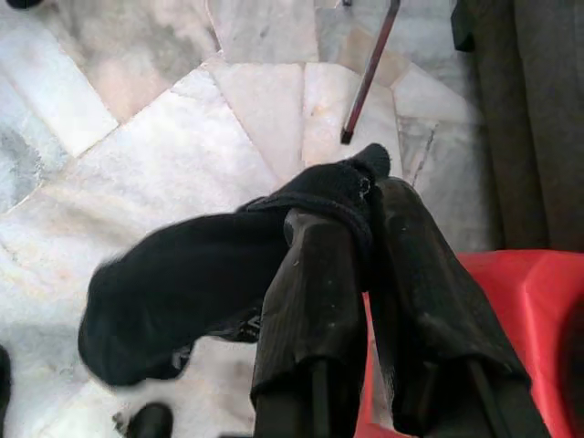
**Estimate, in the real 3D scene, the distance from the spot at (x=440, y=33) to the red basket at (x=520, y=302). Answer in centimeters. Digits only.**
87.0

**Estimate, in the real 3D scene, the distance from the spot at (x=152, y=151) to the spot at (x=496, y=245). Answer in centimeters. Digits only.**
79.8

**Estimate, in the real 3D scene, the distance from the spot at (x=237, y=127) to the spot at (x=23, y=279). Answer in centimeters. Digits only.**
48.4

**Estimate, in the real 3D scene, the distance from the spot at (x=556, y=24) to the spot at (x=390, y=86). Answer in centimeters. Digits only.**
34.7

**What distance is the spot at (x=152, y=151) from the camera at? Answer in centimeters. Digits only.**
74.1

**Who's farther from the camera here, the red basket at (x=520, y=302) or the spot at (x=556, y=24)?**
spot at (x=556, y=24)

